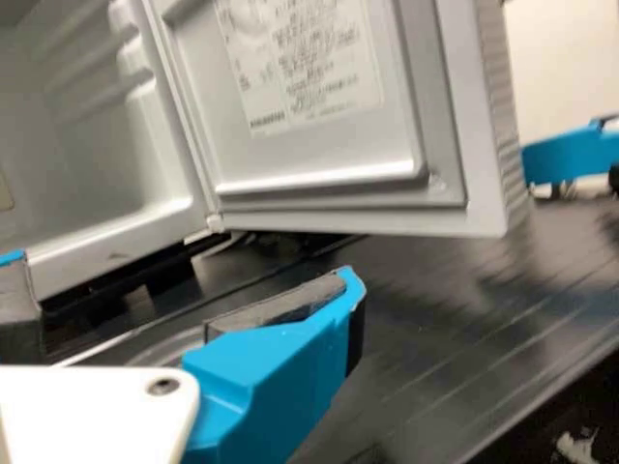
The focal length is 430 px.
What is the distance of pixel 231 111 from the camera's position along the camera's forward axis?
382 mm

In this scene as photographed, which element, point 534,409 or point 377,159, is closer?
point 534,409

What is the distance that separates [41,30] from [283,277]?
491 millimetres

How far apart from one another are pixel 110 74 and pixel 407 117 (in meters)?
0.390

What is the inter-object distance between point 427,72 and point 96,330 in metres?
0.337

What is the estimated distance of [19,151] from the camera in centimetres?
59.0

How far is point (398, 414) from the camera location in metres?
0.180

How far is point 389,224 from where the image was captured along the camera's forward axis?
287 millimetres

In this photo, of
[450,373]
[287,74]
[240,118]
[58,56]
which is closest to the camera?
[450,373]

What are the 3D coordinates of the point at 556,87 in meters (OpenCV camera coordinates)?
(0.513, -0.290, 0.897)

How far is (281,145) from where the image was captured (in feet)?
1.128

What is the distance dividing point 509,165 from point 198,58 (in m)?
0.285

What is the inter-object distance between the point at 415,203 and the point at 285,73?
13.5 cm

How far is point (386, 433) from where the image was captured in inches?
6.78

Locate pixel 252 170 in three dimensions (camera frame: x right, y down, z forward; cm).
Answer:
(-4.8, -5.2, 38.8)

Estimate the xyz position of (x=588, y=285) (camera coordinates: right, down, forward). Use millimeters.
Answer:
(155, 31, 240)

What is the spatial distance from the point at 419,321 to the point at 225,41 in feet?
0.867

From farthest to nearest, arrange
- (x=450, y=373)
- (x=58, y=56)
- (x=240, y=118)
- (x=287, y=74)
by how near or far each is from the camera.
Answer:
(x=58, y=56)
(x=240, y=118)
(x=287, y=74)
(x=450, y=373)

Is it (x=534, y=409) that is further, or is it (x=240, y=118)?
(x=240, y=118)

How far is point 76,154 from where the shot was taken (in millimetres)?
618

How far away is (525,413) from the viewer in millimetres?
164

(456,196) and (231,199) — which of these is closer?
(456,196)

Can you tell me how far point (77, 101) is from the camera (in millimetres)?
568
